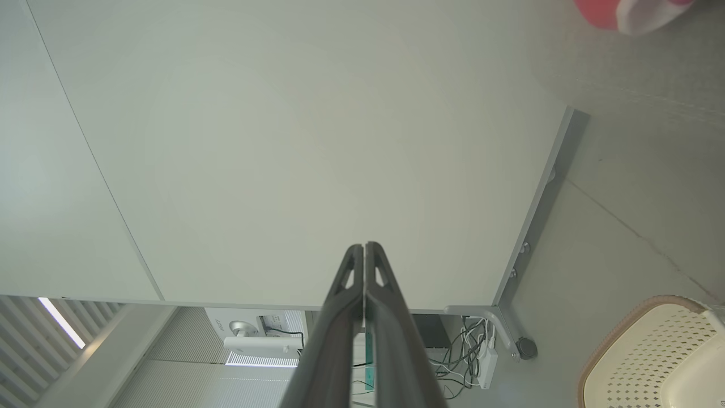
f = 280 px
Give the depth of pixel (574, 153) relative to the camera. Around 70.2 centimetres.
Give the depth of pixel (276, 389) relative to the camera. Around 274.1 centimetres.
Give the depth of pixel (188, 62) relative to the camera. Around 57.3 centimetres.
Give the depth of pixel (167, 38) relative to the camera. Around 55.1 centimetres.
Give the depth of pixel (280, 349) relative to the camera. Around 134.2 centimetres.
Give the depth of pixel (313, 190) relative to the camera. Around 74.1 centimetres.
